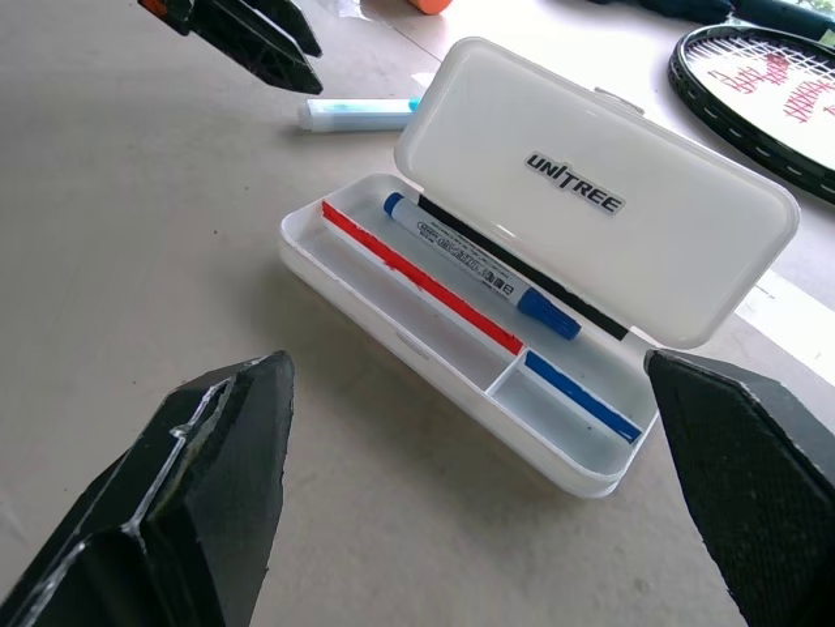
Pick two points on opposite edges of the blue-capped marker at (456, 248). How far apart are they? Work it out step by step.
Actual size ≈ 13.0 cm
Endpoints: (386, 198), (577, 335)
Size in the image = √((577 - 386)² + (335 - 198)²) = 235 px
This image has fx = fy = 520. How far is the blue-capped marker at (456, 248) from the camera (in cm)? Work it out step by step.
Distance = focal length × actual size / size in the image = 520 × 13.0 / 235 = 28.8 cm
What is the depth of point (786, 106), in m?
0.468
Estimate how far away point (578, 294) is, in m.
0.259
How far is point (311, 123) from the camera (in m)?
0.337
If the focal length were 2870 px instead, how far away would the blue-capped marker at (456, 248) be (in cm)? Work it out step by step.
Distance = focal length × actual size / size in the image = 2870 × 13.0 / 235 = 158.8 cm
